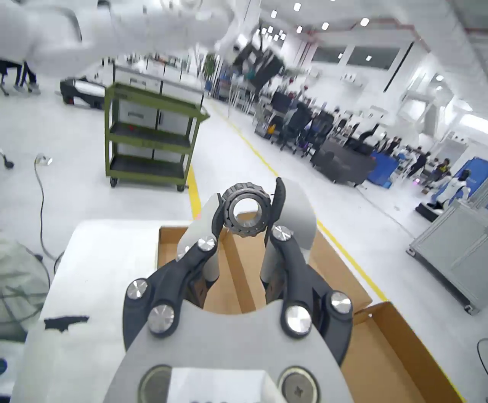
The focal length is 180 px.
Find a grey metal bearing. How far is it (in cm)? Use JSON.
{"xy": [251, 227], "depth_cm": 12.7}
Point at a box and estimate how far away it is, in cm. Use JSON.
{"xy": [387, 365], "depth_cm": 28.6}
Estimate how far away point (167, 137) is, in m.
1.57
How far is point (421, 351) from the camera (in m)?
0.26
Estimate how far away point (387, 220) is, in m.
2.95
